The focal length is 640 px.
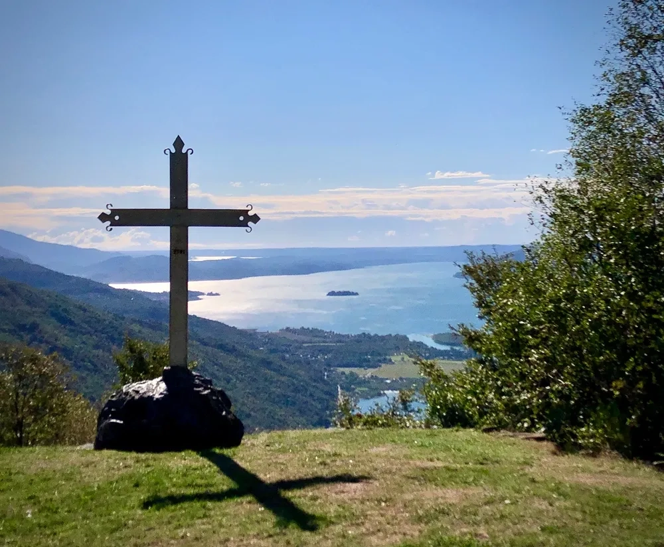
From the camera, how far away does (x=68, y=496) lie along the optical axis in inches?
293

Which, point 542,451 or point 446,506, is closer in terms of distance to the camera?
point 446,506

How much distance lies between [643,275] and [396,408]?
39.1 ft

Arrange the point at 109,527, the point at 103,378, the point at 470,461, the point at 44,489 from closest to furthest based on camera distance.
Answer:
the point at 109,527 → the point at 44,489 → the point at 470,461 → the point at 103,378

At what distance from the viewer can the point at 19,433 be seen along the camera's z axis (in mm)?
24031

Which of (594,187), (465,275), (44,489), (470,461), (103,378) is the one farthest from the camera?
(103,378)

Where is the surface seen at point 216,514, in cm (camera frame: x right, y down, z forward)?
(-122, 254, 680)

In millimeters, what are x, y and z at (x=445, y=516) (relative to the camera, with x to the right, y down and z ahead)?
(1150, 2471, 6543)

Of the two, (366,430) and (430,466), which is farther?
(366,430)

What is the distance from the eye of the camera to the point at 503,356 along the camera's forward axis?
13219mm

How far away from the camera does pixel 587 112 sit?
15.6m

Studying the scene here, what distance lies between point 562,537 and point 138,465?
556 centimetres

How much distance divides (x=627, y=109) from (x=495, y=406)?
24.0 feet

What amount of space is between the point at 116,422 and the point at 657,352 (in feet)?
27.1

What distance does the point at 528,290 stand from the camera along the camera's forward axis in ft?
39.8

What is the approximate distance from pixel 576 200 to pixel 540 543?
297 inches

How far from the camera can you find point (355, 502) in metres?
7.06

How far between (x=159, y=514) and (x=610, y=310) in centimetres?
697

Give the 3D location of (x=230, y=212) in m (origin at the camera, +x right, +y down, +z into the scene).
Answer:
(-1.72, -1.03, 10.84)

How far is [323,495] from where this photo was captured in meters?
7.36

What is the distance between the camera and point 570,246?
1150cm

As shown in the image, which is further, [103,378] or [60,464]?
[103,378]

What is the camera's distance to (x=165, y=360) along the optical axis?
24922 mm
